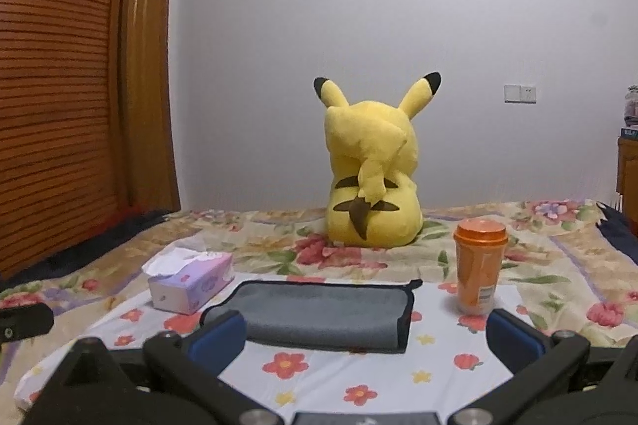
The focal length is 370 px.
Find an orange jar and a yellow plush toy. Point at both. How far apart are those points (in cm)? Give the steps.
Orange jar: pixel (479, 238), depth ≈ 48.9 cm
Yellow plush toy: pixel (370, 138), depth ≈ 79.2 cm
Gap in the image plane ≈ 26.0 cm
Depth gap = 79.2 − 48.9 = 30.3 cm
Straight-line distance = √(gap in the image plane² + depth gap²) = √(26.0² + 30.3²) = 39.9 cm
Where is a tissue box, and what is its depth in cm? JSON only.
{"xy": [189, 289], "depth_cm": 52.5}
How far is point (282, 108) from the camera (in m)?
1.818
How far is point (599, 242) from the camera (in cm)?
81.3
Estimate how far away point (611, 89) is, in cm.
152.6
